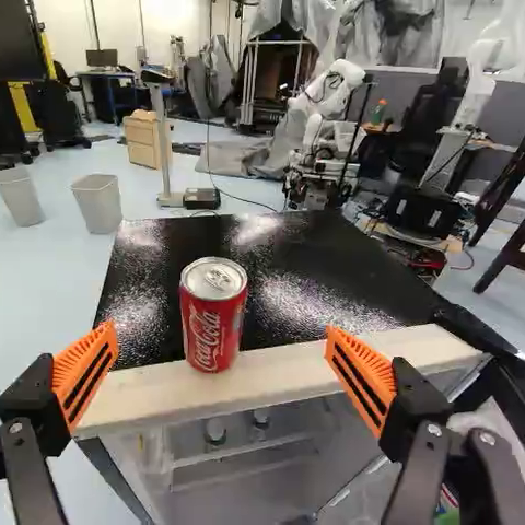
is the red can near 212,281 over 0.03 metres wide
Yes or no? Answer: yes
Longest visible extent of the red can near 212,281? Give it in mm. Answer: about 112 millimetres
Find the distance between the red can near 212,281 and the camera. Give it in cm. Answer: about 21.2 centimetres
